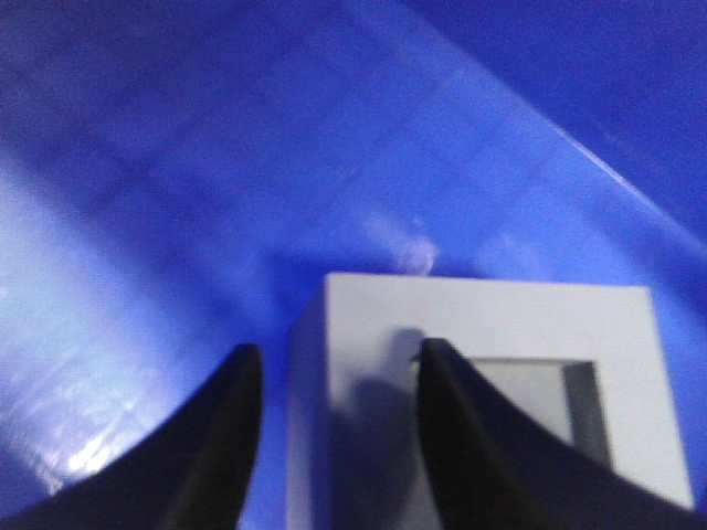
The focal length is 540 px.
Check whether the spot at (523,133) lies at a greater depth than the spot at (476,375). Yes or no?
Yes

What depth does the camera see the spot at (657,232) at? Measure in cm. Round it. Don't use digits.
Twenty-six centimetres

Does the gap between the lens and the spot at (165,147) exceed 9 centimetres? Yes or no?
Yes

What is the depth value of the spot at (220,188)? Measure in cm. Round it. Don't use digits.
Twenty-three centimetres

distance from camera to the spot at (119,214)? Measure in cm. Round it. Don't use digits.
Twenty-one centimetres

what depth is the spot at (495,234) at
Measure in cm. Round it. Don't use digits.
Twenty-four centimetres

